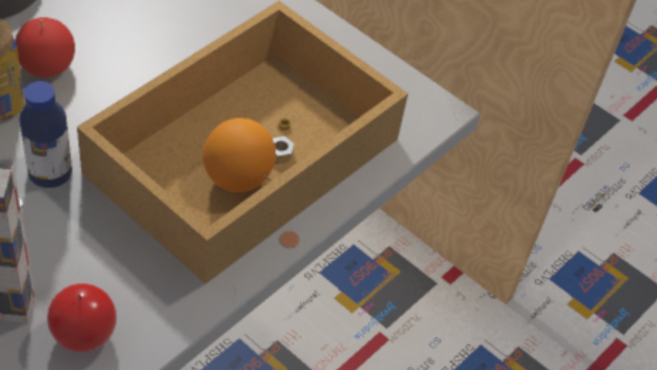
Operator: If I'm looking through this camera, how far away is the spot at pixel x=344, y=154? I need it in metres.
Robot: 1.23
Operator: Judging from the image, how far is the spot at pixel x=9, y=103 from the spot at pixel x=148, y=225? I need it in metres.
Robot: 0.22
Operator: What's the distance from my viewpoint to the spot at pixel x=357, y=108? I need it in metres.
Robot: 1.32
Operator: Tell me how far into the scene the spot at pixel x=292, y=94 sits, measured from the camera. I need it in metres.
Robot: 1.34
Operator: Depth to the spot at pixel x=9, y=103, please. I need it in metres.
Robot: 1.25
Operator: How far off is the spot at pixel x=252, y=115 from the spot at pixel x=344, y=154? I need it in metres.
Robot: 0.14
